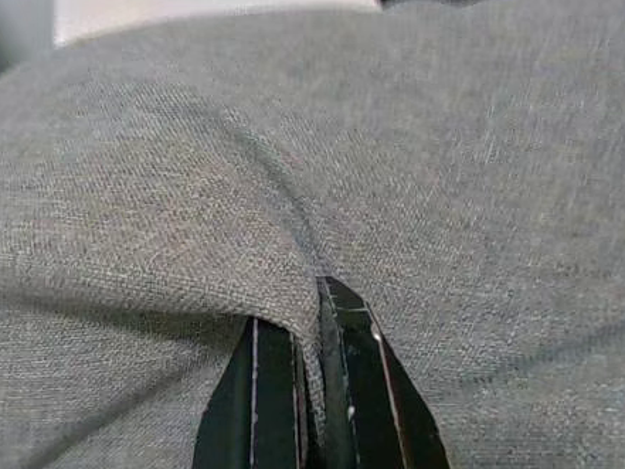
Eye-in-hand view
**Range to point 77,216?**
approx. 9.7 cm

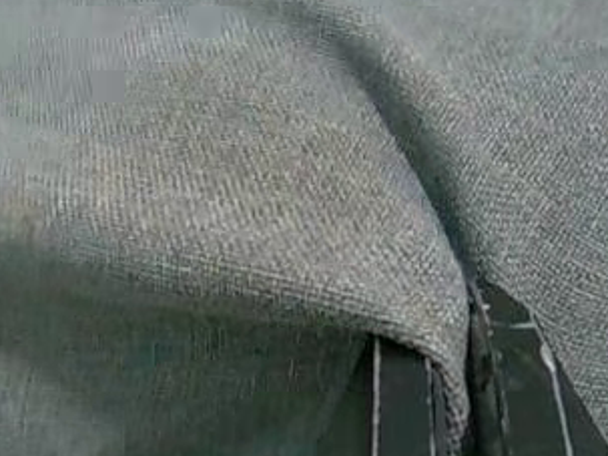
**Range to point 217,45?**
approx. 11.4 cm

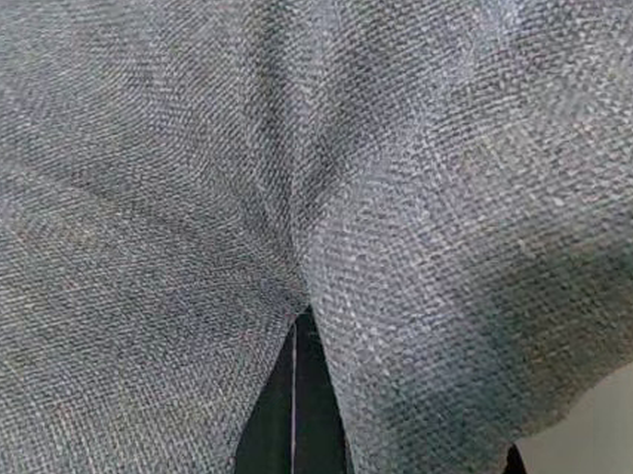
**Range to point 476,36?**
approx. 6.8 cm

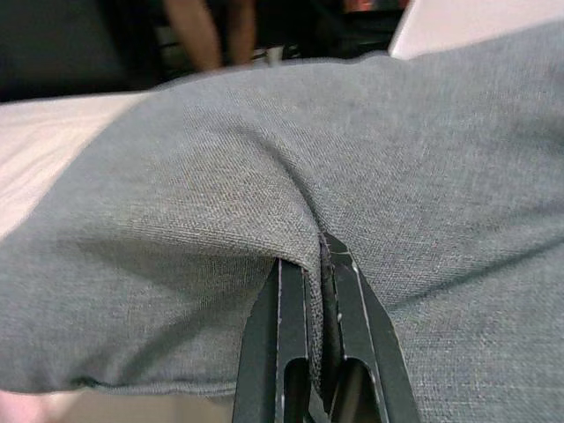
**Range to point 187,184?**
approx. 10.4 cm

